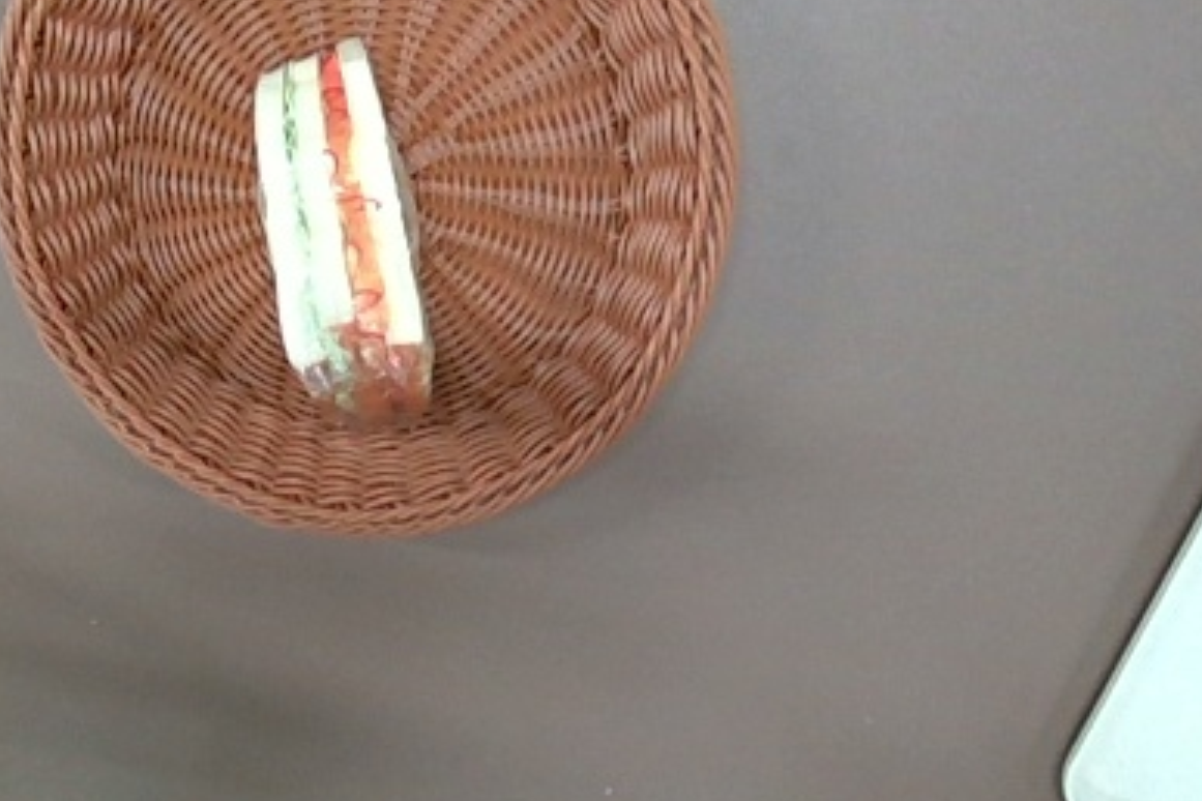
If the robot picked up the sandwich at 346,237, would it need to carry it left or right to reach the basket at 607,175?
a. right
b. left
a. right

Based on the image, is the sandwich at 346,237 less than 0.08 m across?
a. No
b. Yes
b. Yes

